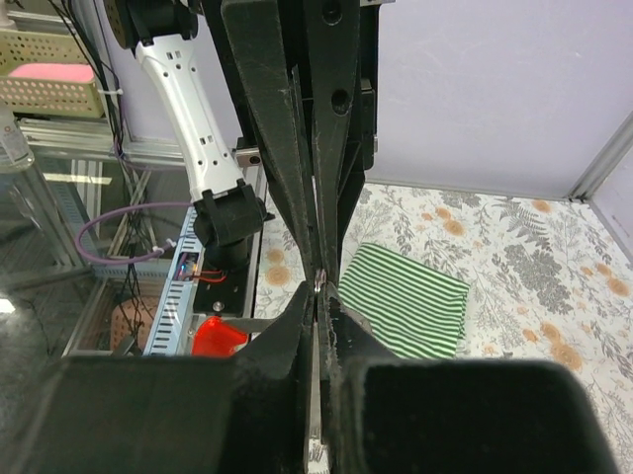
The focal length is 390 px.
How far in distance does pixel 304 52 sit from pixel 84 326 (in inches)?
20.07

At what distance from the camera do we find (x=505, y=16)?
2.070ft

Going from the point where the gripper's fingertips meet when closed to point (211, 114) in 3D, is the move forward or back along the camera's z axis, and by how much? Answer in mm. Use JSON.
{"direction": "forward", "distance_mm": 333}

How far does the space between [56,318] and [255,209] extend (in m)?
0.305

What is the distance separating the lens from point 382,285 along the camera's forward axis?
0.604 meters

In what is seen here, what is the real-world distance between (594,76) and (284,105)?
0.797m

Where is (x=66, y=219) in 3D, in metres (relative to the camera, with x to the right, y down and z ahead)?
(-0.444, -0.038, 0.671)

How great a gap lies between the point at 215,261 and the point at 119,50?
0.417 metres

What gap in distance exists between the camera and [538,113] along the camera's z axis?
76.0 cm

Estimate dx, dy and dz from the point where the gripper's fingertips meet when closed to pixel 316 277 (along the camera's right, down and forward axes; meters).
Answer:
(-0.001, -0.003, 0.017)

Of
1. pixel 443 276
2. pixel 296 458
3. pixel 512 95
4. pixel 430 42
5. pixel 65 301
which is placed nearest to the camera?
pixel 296 458

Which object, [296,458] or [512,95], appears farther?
[512,95]

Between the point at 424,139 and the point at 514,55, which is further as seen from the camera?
the point at 424,139

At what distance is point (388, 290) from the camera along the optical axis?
599mm

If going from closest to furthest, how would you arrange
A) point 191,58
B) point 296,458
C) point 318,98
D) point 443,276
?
point 296,458 < point 318,98 < point 191,58 < point 443,276

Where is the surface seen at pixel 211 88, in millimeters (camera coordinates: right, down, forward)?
(-202, -285, 717)

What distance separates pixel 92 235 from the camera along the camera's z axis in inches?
24.32

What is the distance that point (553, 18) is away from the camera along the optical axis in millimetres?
634

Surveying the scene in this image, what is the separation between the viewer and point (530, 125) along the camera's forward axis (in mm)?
780

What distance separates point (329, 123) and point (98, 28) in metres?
0.659

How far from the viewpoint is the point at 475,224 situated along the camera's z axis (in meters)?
0.749

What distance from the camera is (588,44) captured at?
2.180 feet

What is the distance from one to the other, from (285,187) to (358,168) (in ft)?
0.197

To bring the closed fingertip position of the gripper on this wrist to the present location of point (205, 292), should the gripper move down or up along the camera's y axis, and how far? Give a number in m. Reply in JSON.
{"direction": "down", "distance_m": 0.056}

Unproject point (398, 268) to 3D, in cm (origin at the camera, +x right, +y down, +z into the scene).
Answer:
(12.6, 4.3, 62.6)

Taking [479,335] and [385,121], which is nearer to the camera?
[479,335]

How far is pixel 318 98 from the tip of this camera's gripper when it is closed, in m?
0.077
